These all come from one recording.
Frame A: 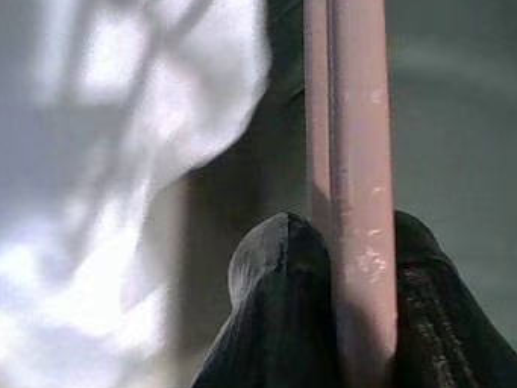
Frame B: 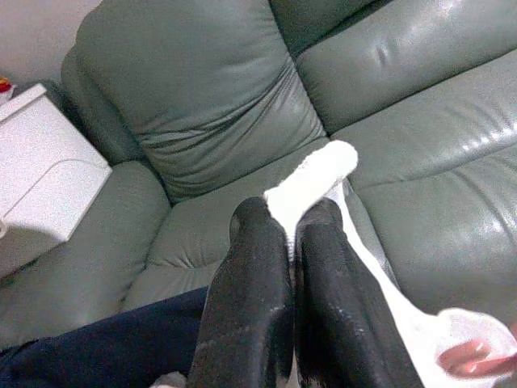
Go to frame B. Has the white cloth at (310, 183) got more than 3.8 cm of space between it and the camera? yes
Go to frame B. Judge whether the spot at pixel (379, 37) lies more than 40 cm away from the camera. yes
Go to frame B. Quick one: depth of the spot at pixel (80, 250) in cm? 76.1 cm, roughly.
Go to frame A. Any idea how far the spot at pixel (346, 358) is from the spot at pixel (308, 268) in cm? Best guess: 1.3 cm.
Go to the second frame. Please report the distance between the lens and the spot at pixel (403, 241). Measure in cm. 51.9 cm or so.
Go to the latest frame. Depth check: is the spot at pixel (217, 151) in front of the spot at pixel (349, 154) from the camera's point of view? no
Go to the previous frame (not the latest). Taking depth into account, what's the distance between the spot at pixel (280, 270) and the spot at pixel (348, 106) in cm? Somewhere around 2.1 cm.
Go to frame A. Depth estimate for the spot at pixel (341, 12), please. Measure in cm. Close to 7.1 cm.
